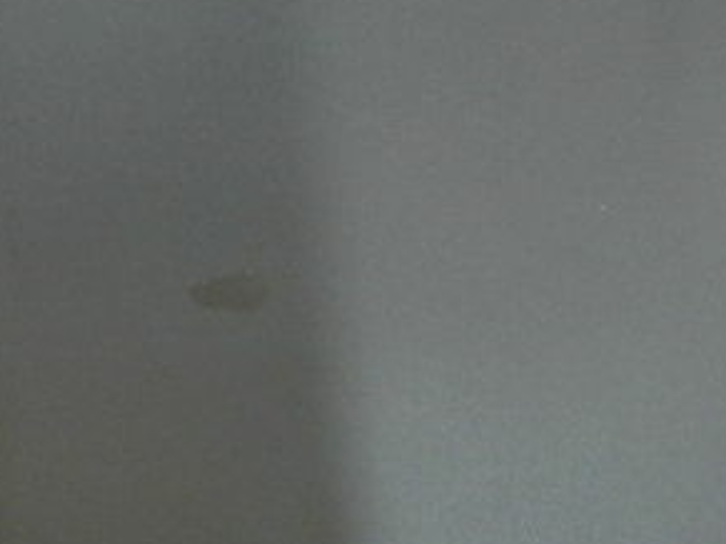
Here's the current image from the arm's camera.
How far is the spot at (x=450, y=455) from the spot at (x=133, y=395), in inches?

3.7 inches

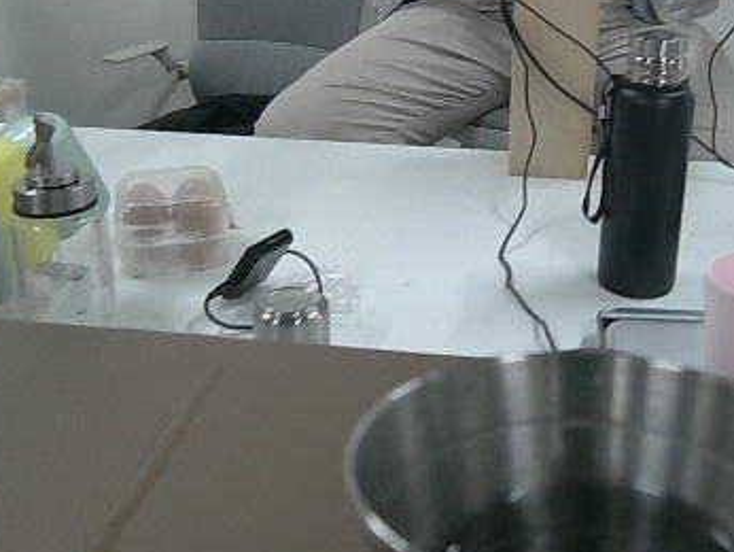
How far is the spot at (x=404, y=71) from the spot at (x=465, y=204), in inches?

15.5 inches

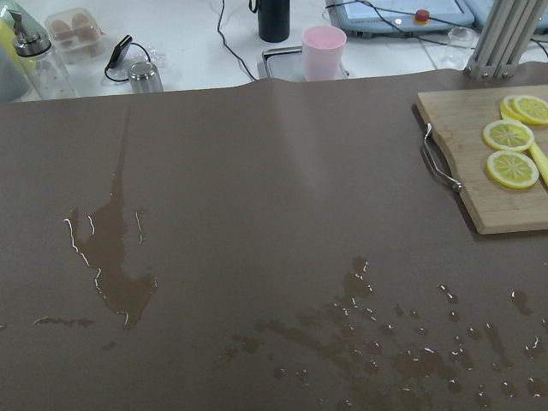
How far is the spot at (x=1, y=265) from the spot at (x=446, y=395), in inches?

18.6 inches

